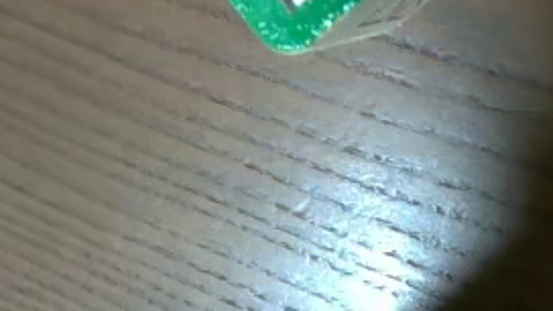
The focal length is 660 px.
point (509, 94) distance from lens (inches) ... 3.3
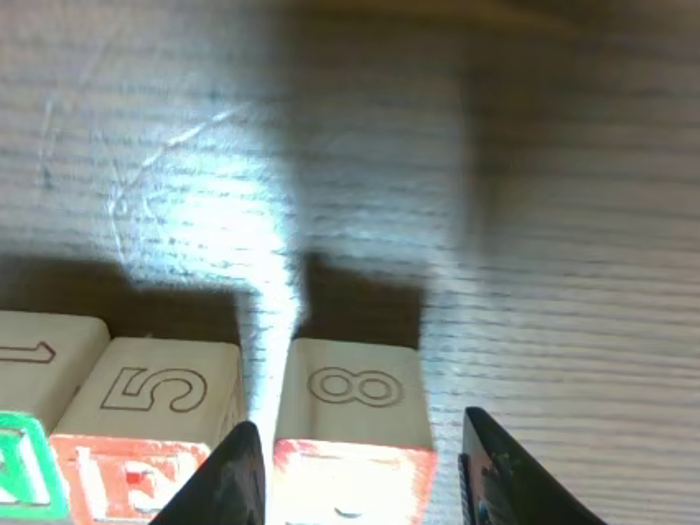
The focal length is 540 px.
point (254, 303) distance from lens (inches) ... 4.7
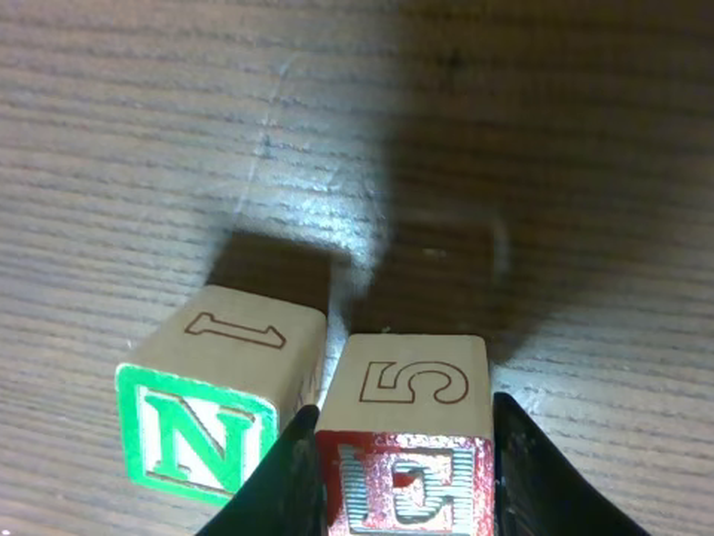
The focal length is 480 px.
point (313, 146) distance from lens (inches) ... 3.7
